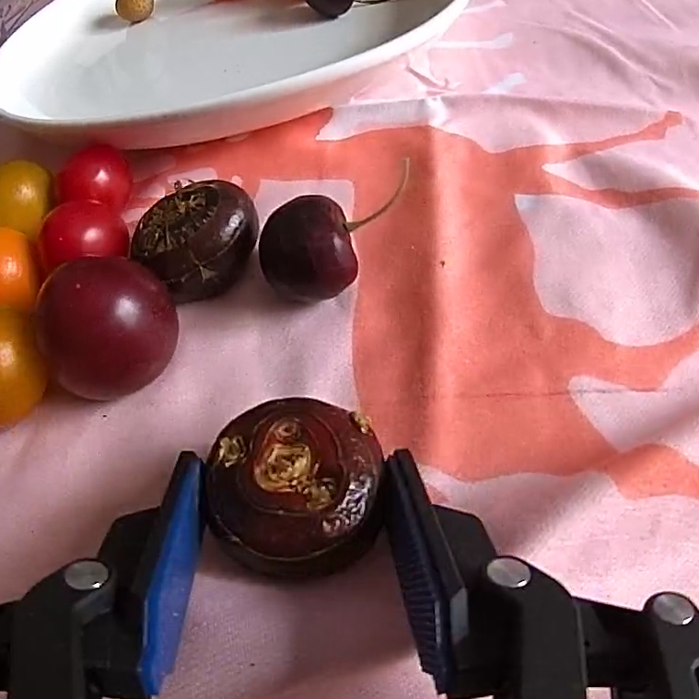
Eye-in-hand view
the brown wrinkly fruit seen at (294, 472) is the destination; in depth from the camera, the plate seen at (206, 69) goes closer
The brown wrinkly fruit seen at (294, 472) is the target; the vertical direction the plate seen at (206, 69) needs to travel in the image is down.
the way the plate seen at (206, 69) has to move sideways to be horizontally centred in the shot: right.
